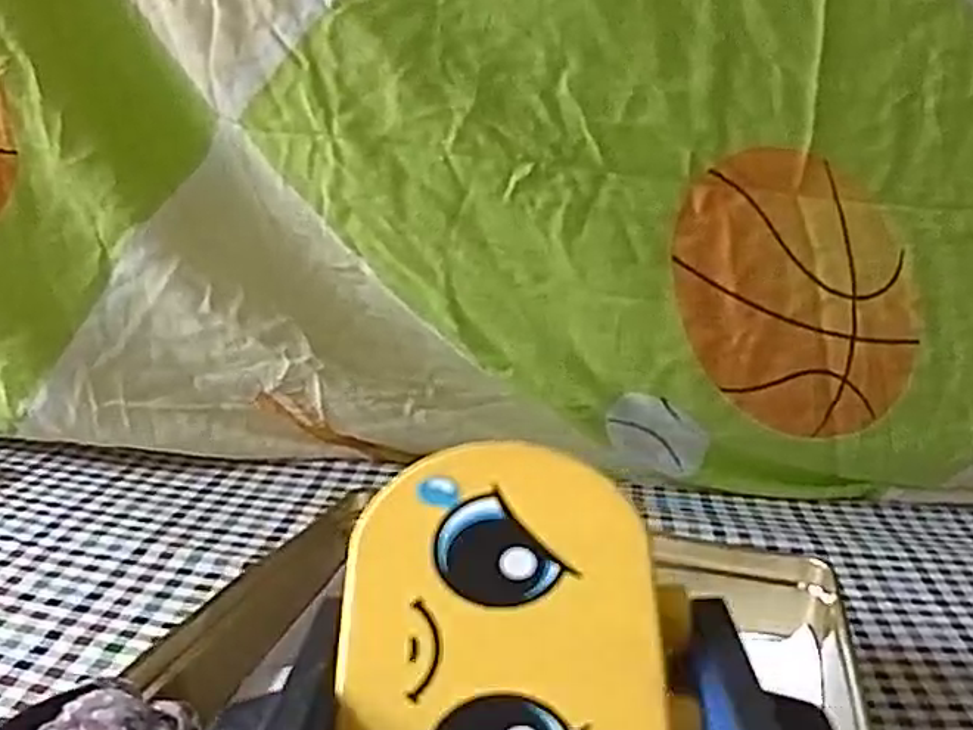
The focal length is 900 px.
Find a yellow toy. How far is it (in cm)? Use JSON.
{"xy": [503, 693], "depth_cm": 9.6}
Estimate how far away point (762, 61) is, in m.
0.44
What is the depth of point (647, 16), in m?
0.43
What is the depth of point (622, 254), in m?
0.46
